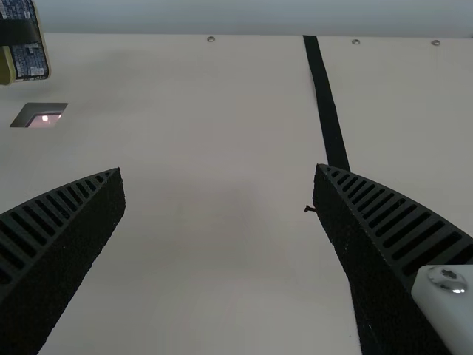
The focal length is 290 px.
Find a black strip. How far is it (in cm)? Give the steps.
Position in the image: (17, 32)
Edge pixels: (19, 19), (20, 44)
Size in pixels = sqrt((20 - 19)^2 + (44 - 19)^2) = 25 px
True size: about 2.6 cm
Depth = focal length * true size / size in pixels = 290 * 2.6 / 25 = 30.2 cm
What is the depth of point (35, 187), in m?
0.325
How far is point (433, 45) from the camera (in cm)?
50.0
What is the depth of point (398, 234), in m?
0.077
